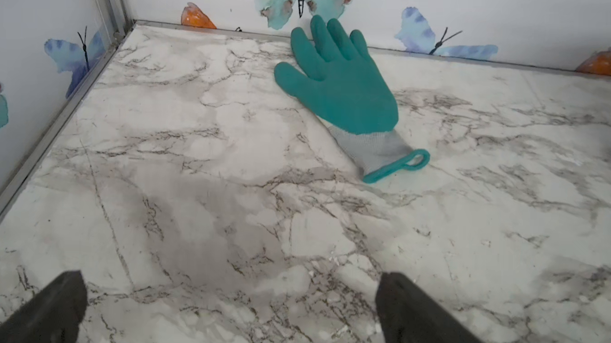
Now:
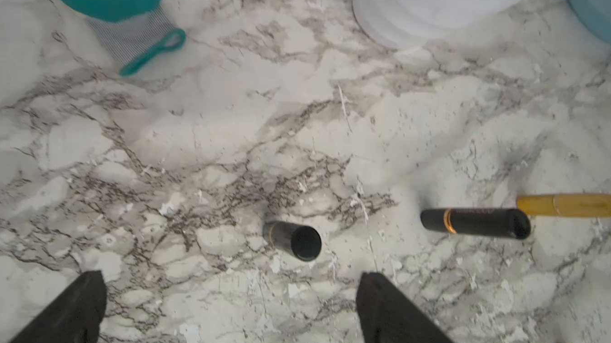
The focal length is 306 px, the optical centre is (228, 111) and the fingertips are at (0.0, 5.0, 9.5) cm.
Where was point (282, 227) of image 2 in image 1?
out of view
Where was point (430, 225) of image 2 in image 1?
out of view
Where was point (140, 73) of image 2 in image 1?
[379, 184]
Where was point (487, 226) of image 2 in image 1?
out of view
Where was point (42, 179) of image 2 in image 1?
[284, 263]
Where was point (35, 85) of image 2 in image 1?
[281, 173]
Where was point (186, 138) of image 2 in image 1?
[438, 264]
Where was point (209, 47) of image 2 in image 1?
[449, 175]
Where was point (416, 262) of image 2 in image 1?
out of view
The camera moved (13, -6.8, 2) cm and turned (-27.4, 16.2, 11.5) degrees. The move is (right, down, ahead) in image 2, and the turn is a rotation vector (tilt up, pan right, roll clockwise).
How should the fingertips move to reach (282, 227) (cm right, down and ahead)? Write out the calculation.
Match in image 1: out of view, so can't triangulate
Estimated depth: about 21.4 cm
Right of the camera: about 3.8 cm
Down from the camera: about 7.6 cm
From the fingertips = (right, down, depth) - fingertips = (3.8, 7.6, 21.4) - (0.0, 5.0, 9.5) = (3.8, 2.6, 11.9) cm
Is that point where the fingertips would close? no
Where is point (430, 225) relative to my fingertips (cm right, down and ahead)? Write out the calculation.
Match in image 1: out of view, so can't triangulate
Estimated depth: about 27.0 cm
Right of the camera: about 17.8 cm
Down from the camera: about 9.4 cm
From the fingertips = (right, down, depth) - fingertips = (17.8, 9.4, 27.0) - (0.0, 5.0, 9.5) = (17.8, 4.4, 17.5) cm
Is that point where the fingertips would close? no
